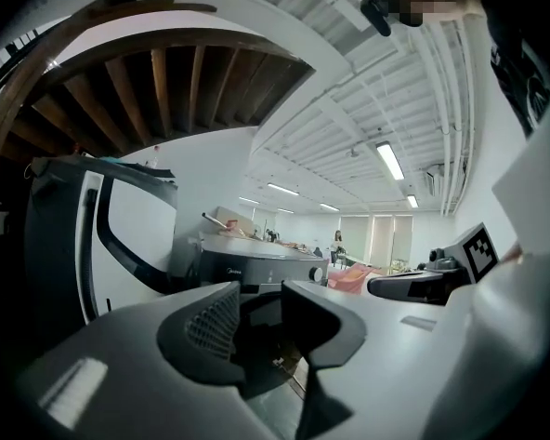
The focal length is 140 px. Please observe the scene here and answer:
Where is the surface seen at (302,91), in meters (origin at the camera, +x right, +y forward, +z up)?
(0.325, 1.205, 1.404)

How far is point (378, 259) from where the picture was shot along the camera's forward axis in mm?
4946

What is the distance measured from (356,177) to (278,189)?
262.5 cm

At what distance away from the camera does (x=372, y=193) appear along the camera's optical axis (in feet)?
14.182

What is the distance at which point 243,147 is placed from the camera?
199.1 centimetres

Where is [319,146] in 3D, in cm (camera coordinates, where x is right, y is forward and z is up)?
(91.8, 261.9, 149.3)

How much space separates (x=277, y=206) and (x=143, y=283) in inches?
194.00

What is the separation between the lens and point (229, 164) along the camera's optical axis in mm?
1896

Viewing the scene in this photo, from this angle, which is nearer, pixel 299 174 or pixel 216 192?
pixel 216 192

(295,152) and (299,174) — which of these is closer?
(295,152)

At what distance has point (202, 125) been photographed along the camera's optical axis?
1.525 meters

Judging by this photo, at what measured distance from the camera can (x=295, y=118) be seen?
1.659 meters

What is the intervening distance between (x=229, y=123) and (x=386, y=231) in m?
6.230

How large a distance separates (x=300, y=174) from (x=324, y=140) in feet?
4.923

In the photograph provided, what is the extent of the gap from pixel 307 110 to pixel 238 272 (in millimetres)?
1939

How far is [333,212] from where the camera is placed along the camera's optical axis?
20.101 ft

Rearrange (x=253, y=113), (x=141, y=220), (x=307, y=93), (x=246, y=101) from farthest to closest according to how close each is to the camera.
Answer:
(x=253, y=113)
(x=246, y=101)
(x=307, y=93)
(x=141, y=220)

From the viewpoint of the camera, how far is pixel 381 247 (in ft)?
16.177

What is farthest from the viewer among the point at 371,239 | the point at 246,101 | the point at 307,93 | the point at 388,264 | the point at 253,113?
the point at 371,239

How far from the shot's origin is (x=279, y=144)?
278.2 cm

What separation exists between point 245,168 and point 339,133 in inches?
68.61

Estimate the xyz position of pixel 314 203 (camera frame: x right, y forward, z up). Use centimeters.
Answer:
(159.8, 556.5, 67.1)

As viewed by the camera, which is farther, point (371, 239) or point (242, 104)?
point (371, 239)
